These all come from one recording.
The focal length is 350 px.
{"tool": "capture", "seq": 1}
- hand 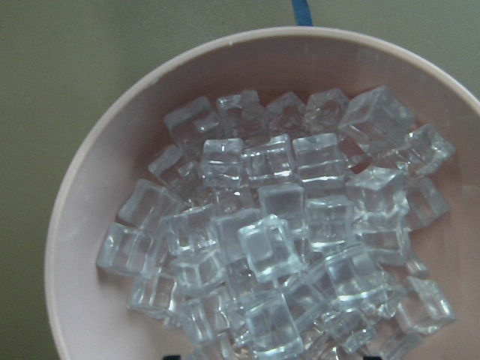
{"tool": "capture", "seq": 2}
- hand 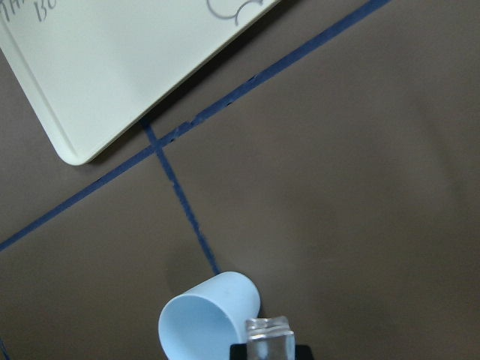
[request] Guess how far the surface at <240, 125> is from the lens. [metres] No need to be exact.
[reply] Depth: 0.34m.
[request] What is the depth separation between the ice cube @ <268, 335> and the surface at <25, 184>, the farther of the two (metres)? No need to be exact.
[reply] by 0.31m
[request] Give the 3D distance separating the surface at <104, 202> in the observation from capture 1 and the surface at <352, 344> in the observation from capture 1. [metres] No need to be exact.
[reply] They're about 0.15m apart.
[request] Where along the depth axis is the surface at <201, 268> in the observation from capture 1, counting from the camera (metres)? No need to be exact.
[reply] Looks like 0.18m.
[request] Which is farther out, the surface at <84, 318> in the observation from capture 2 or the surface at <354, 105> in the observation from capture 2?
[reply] The surface at <84, 318> in the observation from capture 2 is deeper.
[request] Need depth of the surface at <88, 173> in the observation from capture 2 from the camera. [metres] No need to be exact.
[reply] Roughly 0.42m.
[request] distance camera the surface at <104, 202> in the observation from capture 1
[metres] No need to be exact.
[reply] 0.17m.
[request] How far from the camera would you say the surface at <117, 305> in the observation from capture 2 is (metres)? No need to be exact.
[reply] Around 0.43m.
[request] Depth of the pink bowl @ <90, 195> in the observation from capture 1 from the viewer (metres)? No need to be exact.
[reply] It's about 0.15m away.
